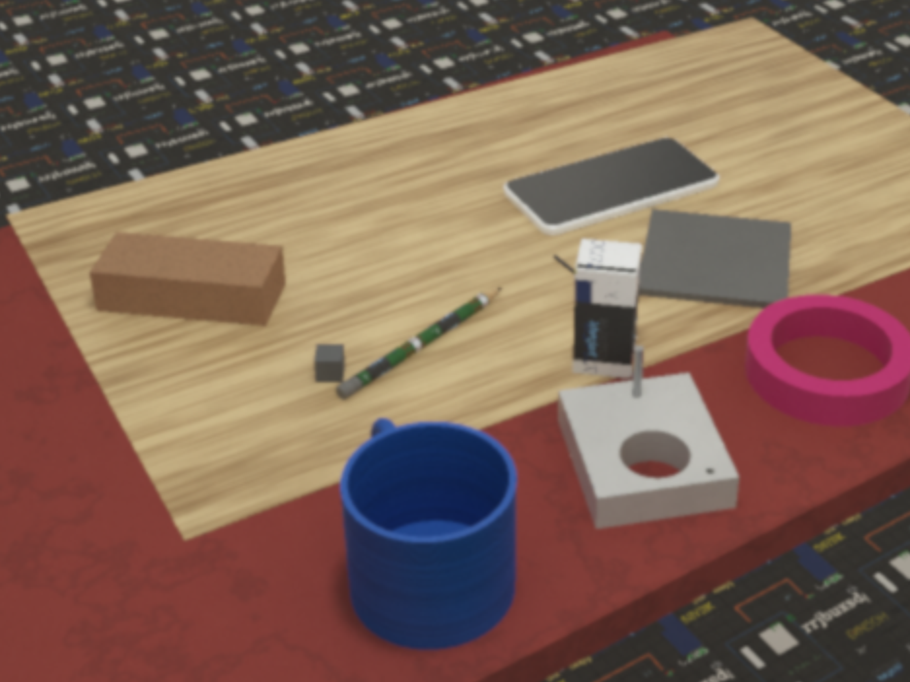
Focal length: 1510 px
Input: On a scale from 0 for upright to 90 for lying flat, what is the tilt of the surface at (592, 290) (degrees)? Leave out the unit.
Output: 0
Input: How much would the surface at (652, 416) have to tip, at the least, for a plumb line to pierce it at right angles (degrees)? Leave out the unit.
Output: 0
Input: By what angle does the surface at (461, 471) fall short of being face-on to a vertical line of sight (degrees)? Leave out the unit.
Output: 90
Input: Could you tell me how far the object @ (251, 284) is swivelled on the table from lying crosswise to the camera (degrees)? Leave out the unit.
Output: 10
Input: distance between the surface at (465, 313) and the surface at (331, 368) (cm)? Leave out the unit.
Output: 10.3
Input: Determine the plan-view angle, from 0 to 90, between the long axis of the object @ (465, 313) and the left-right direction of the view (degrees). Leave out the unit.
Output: 47
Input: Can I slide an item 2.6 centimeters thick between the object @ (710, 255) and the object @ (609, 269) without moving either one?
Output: yep
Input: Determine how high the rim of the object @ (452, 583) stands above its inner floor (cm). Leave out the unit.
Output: 6.9
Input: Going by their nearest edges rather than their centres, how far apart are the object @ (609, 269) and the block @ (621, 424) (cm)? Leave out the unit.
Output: 2.8
